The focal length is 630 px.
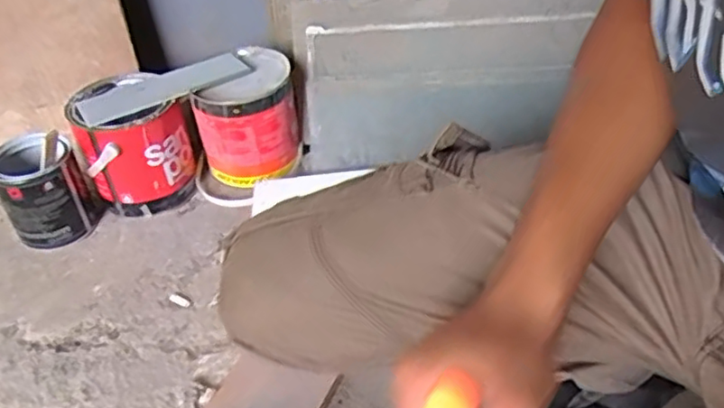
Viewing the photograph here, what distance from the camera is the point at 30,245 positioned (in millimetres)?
877

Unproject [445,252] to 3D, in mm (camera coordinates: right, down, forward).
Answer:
(60, 34, 451)

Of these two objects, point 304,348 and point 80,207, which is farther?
point 80,207

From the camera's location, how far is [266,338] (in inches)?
18.69

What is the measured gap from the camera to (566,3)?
967mm

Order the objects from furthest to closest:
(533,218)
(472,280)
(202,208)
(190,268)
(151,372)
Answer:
(202,208) > (190,268) > (151,372) > (472,280) > (533,218)

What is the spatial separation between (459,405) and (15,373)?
0.614m

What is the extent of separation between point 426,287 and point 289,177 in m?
0.525

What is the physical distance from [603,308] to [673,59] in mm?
212

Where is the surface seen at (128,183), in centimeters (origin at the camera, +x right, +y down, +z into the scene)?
(-32.8, -2.9, 88.8)

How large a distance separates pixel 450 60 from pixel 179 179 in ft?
1.475

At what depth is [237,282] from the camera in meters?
0.480

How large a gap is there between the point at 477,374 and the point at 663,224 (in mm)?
215

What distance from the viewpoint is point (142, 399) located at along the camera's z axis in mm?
687

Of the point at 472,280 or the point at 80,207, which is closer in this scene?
the point at 472,280

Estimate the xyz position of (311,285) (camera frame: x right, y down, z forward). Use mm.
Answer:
(-37, 60, 463)

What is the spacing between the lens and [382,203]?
47.5 centimetres

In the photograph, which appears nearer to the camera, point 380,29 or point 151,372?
point 151,372

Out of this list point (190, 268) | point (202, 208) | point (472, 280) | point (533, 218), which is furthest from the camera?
point (202, 208)

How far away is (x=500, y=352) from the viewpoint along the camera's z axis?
0.325m

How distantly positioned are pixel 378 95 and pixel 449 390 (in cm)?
71.0

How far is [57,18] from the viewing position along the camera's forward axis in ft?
3.217

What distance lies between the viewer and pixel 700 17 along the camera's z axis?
27.0 centimetres
